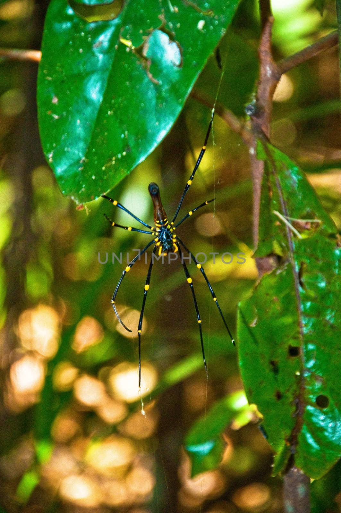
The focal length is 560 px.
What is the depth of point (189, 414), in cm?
39.9
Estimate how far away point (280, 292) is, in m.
0.21
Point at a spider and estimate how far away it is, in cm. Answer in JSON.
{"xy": [163, 248], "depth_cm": 30.4}
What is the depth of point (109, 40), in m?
0.18
